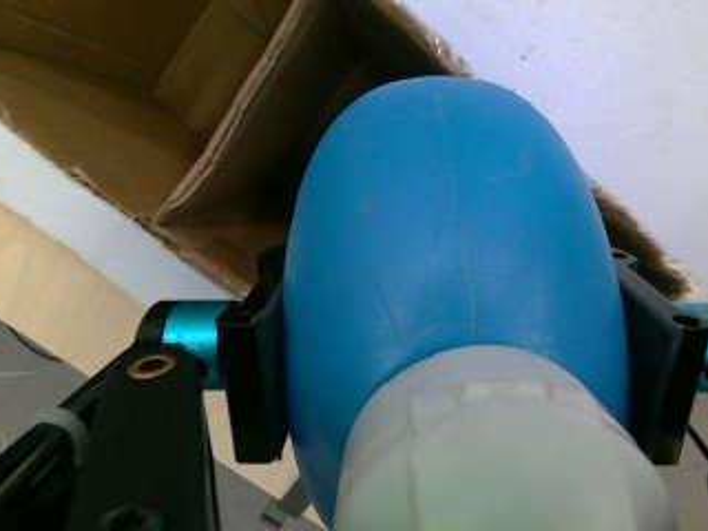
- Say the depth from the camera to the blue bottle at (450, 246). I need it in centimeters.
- 7.6 cm
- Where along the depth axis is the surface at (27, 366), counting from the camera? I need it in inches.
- 46.2 in
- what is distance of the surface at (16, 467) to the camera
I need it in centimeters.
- 6.6 cm
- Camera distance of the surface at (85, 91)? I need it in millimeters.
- 226 mm
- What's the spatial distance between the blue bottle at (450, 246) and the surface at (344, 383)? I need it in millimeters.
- 27 mm
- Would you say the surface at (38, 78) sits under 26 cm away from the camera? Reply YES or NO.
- YES
